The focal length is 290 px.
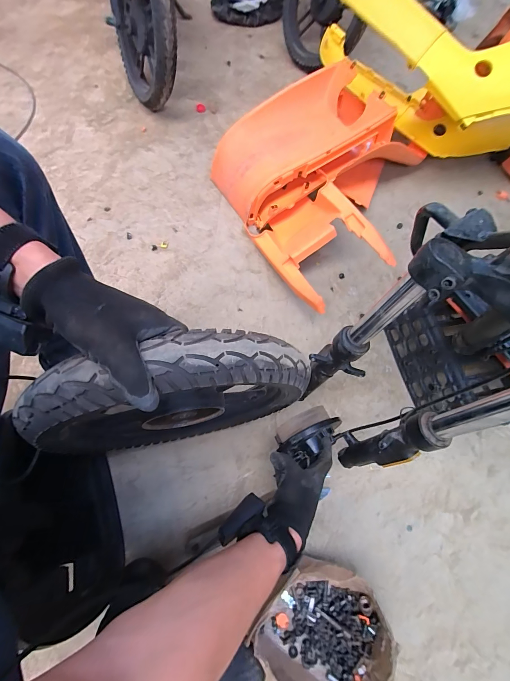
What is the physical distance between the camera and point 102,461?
22.52 inches

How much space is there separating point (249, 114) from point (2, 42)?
49.74 inches

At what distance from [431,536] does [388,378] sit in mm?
312

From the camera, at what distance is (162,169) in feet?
3.019

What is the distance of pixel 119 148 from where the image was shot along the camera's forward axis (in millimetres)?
959

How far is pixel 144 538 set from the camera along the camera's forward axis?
1.777 feet

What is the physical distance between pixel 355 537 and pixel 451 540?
0.188 m

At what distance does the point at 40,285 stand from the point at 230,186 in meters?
0.745

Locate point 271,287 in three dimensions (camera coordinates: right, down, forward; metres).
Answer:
(0.042, -0.138, 0.762)

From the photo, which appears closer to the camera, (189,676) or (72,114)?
(189,676)

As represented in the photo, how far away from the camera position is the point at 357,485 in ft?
1.946

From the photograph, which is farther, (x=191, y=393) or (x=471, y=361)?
(x=471, y=361)

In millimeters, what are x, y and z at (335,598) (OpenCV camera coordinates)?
(140, 448, 507)

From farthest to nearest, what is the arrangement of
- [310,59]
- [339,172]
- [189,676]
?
[310,59] > [339,172] > [189,676]

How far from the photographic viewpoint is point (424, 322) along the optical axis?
0.632 metres

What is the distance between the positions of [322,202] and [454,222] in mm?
469

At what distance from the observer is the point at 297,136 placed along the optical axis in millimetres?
814

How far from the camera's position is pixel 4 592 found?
303mm

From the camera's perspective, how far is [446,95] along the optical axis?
0.755 m

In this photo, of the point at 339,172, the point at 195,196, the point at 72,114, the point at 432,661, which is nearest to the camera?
the point at 432,661

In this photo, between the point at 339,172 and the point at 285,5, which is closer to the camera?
the point at 339,172

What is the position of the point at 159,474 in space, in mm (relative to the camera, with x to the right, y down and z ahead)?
(-191, 269, 587)

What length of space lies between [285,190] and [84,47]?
1179 millimetres
